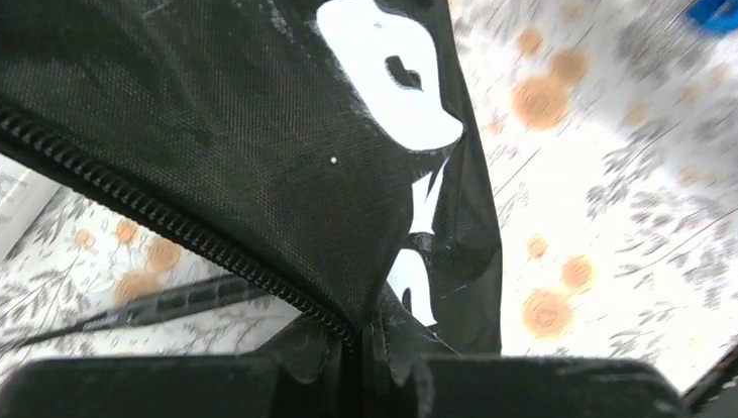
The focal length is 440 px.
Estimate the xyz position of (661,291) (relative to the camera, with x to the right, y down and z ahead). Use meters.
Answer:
(0.226, 0.064, 0.331)

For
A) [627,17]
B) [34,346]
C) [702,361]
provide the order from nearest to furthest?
[702,361] < [34,346] < [627,17]

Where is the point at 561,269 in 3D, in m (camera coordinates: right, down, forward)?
(0.151, 0.047, 0.337)

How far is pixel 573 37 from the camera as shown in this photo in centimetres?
37.1

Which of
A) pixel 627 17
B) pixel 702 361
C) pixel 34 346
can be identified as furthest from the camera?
pixel 627 17

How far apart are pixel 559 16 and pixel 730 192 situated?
0.649 ft

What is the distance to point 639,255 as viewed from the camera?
336 mm

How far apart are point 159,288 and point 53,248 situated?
10.0 cm

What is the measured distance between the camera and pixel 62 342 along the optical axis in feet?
1.132

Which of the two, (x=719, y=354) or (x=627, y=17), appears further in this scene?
(x=627, y=17)

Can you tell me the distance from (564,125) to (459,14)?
0.131 m

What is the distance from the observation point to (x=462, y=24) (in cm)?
37.8

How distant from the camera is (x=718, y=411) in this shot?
0.310 meters

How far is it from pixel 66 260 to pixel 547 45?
1.455 feet

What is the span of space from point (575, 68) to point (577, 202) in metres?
0.115

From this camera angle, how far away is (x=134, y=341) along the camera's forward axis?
1.124 ft

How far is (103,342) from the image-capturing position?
0.343 meters

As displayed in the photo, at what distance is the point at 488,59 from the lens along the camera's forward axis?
371mm

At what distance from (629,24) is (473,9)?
13.1 cm

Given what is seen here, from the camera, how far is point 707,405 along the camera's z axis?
1.022ft

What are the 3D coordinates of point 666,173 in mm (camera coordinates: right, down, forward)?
(239, -29, 347)

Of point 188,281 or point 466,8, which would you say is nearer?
point 188,281

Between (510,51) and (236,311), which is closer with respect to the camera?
(236,311)
